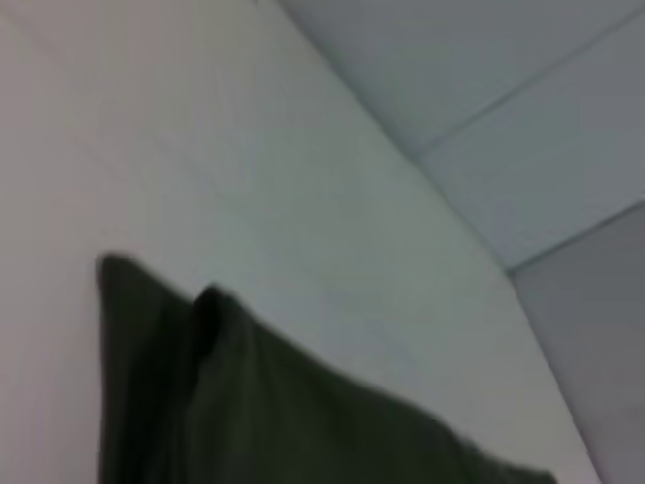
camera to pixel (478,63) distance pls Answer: Somewhere near 96.9 cm.
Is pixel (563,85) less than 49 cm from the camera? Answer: no
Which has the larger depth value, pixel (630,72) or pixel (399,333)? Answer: It's pixel (630,72).
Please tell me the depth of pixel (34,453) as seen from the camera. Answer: It's 19.6 cm away.
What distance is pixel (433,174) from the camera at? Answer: Roughly 109.0 cm.
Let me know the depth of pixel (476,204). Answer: 113.7 cm.
